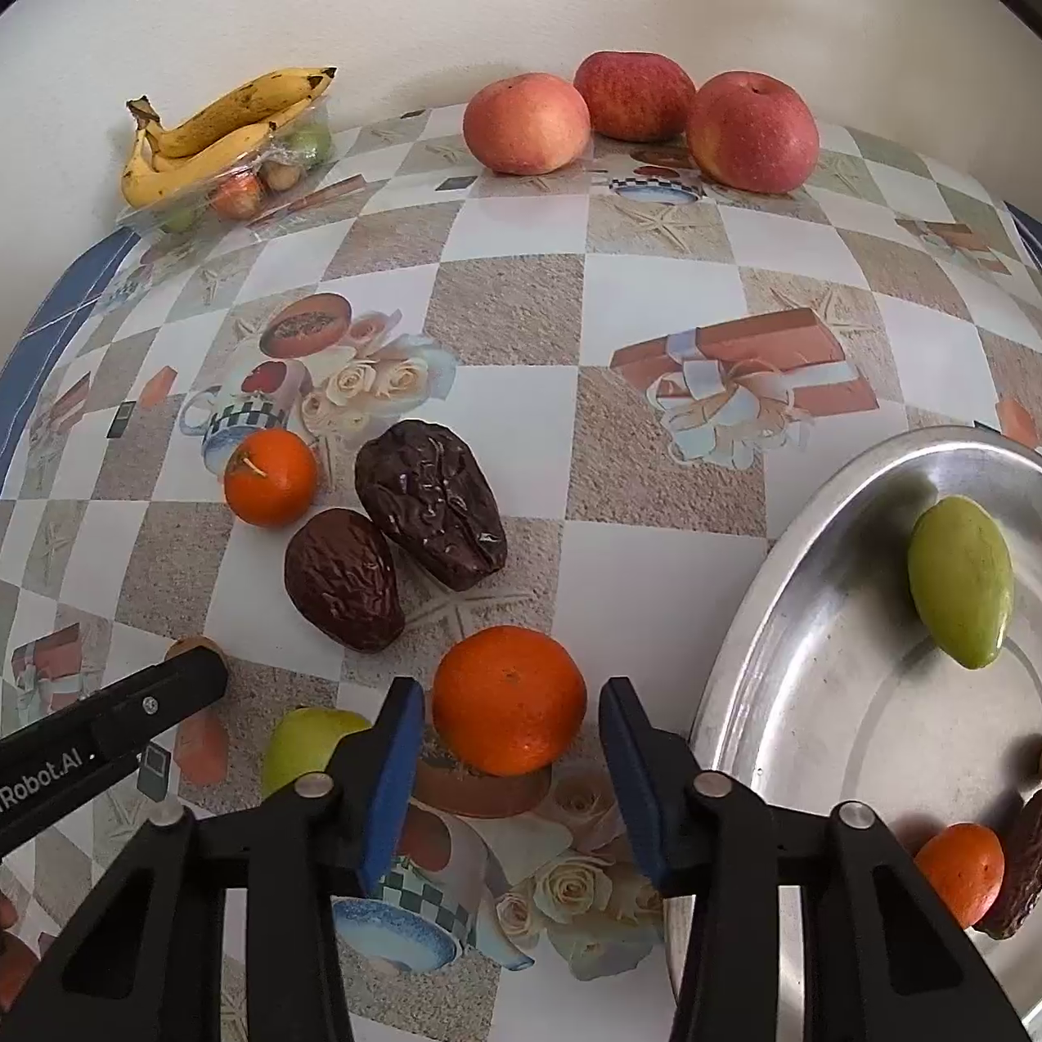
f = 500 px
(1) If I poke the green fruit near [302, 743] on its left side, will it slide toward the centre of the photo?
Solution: yes
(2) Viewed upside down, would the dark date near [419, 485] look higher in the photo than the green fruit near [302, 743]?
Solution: no
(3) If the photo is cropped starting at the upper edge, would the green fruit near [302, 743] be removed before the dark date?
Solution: no
